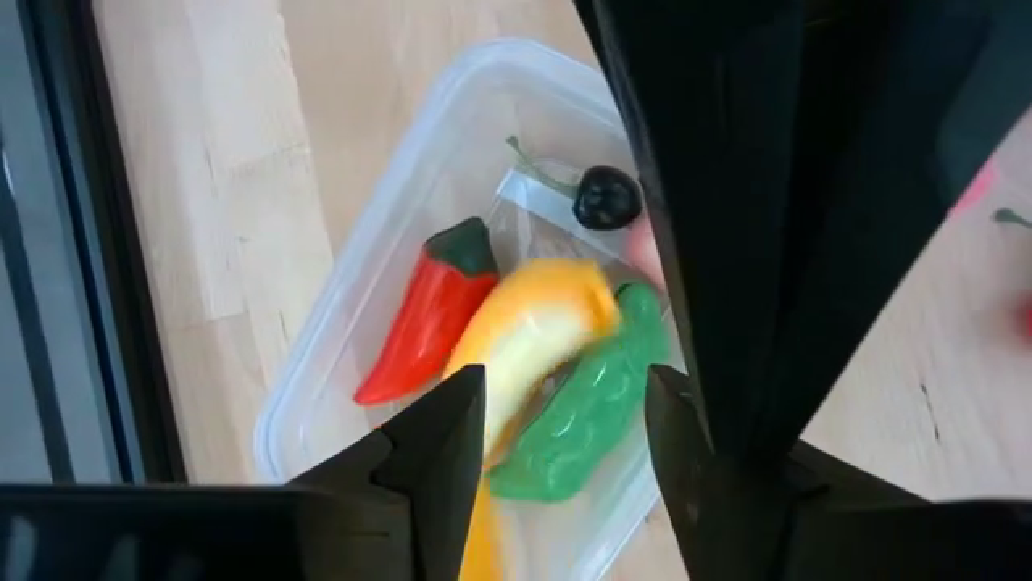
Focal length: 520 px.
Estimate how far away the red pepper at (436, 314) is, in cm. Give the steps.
True span ≈ 7.3 cm
Edges: (398, 397), (480, 220)
Apparent span = √((480 - 398)² + (397 - 220)²) = 195 px
Depth = focal length × true span / apparent span = 520 × 7.3 / 195 = 19.5 cm
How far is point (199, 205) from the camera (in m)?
0.24
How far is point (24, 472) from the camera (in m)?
0.25
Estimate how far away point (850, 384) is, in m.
0.19
